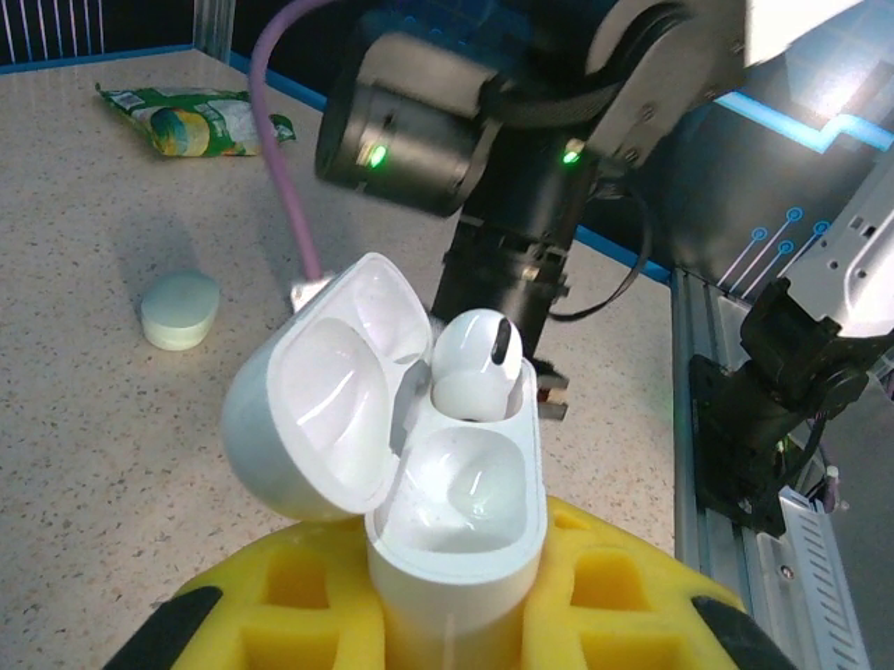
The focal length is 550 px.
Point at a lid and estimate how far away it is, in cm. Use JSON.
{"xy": [314, 454], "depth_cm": 5.6}
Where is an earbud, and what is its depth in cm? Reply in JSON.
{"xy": [477, 356], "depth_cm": 8.4}
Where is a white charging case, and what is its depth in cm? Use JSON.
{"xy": [333, 429], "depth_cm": 6.3}
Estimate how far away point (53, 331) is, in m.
0.322
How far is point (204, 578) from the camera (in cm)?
6.3
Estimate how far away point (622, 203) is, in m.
0.718
